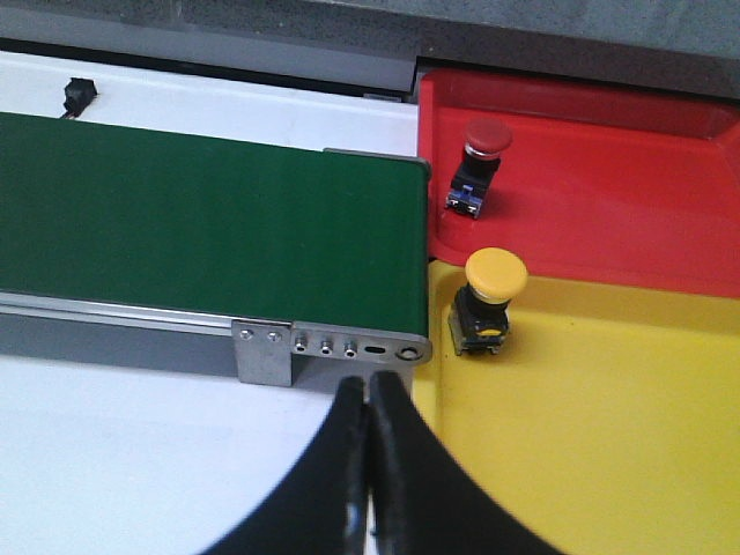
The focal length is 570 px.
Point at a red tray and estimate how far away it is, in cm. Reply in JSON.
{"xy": [615, 190], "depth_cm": 51.9}
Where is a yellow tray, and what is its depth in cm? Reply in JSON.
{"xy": [597, 428], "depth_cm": 36.6}
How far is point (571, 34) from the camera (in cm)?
50.7
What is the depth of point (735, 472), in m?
0.355
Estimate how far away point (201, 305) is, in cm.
31.9
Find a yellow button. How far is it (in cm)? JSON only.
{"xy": [494, 271], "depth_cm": 34.5}
